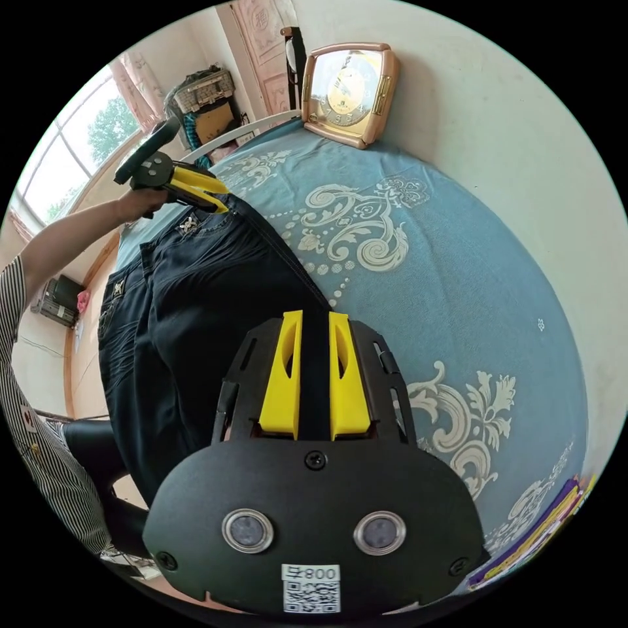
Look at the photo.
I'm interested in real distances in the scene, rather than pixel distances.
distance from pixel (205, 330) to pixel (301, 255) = 17.3 centimetres
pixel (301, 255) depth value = 26.1 centimetres
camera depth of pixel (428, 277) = 22.1 centimetres
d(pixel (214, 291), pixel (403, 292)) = 25.7 centimetres
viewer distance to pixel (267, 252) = 25.9 centimetres
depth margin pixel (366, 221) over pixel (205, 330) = 4.8 centimetres
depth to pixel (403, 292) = 22.1 centimetres
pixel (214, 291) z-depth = 23.0 centimetres
